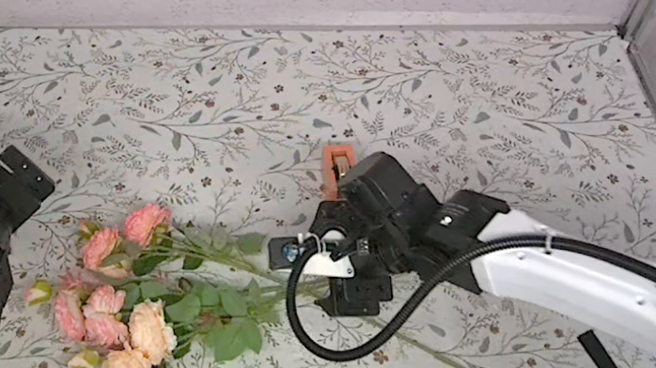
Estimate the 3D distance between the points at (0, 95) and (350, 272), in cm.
69.7
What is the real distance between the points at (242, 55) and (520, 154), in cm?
48.2
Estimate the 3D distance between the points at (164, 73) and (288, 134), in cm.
24.4
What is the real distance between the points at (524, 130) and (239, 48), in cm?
49.2
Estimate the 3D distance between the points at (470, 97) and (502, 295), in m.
0.596
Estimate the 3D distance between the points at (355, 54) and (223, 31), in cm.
23.8
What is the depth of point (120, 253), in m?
0.917
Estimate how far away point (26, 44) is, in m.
1.222
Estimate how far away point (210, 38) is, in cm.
123.3
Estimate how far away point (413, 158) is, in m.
1.068
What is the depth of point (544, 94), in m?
1.157
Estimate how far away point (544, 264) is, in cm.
54.7
